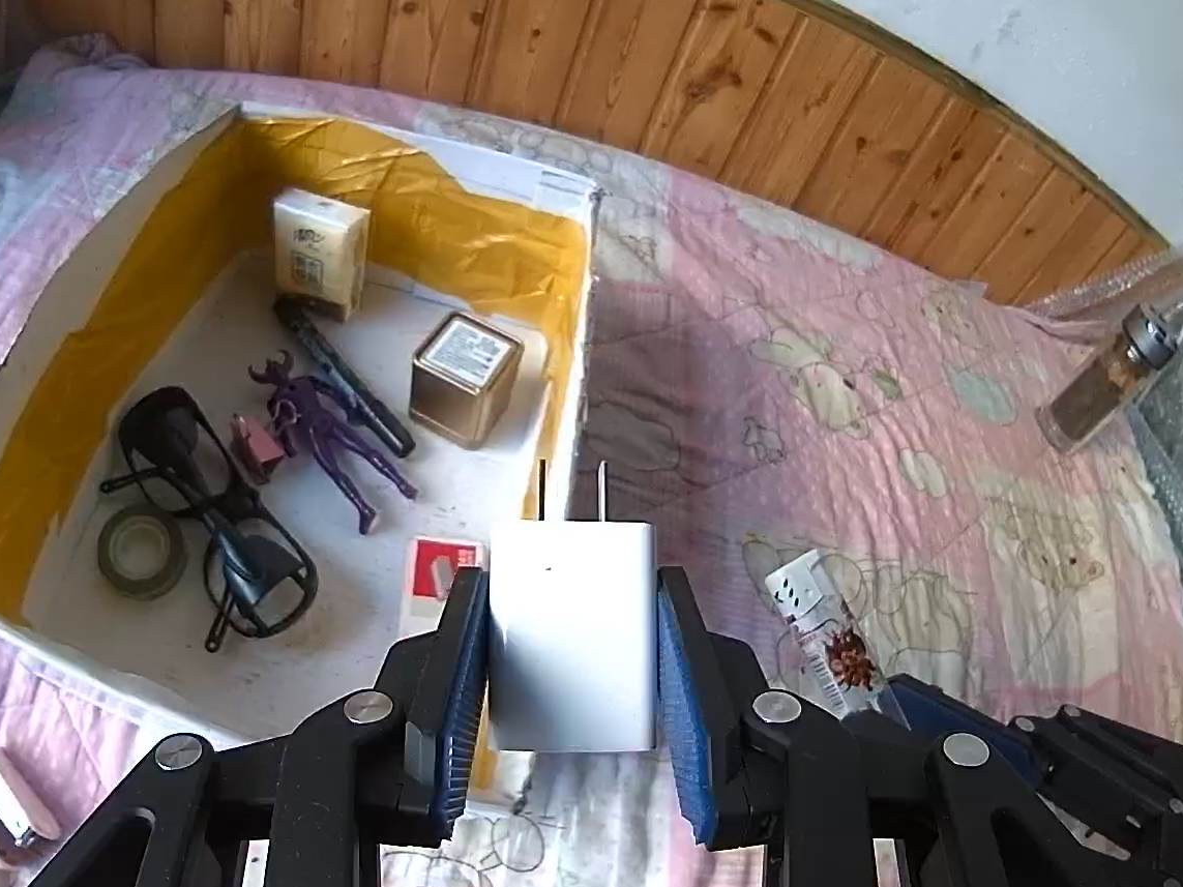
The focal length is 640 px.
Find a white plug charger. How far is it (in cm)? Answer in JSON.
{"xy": [571, 626], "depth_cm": 10.8}
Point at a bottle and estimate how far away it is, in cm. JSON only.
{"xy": [1113, 378], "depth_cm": 48.1}
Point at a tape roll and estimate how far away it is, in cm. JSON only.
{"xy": [140, 553], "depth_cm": 25.6}
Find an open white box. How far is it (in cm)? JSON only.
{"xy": [57, 314], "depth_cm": 20.8}
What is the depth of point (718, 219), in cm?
57.7
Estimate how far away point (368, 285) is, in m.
0.406
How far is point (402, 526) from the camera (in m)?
0.314
